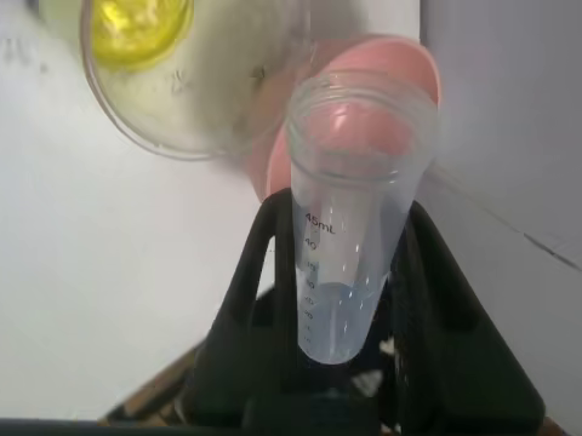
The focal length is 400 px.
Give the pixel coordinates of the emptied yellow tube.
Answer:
(346, 230)

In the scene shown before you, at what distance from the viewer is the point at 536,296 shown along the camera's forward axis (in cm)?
42.9

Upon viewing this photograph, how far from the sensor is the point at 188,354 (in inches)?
15.31

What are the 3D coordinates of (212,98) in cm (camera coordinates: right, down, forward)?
(-5.0, -7.7, 25.6)

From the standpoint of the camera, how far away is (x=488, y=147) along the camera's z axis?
1.161 feet

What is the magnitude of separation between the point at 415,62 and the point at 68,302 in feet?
0.935

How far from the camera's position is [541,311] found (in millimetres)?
439

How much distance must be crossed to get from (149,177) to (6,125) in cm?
8.0

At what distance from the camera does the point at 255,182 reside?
25.5 cm

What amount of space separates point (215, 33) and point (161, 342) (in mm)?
262

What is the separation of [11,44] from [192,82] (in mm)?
89

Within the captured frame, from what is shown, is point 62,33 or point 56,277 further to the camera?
point 56,277

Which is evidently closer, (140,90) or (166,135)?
(140,90)

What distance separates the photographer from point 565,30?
23.9 cm

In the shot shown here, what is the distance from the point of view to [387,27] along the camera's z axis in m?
0.307

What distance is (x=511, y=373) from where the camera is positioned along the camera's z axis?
69mm

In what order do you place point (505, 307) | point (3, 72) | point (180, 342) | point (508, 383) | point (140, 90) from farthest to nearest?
point (505, 307), point (180, 342), point (140, 90), point (3, 72), point (508, 383)

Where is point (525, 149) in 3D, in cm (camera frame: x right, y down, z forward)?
(19.7, -5.8, 32.1)
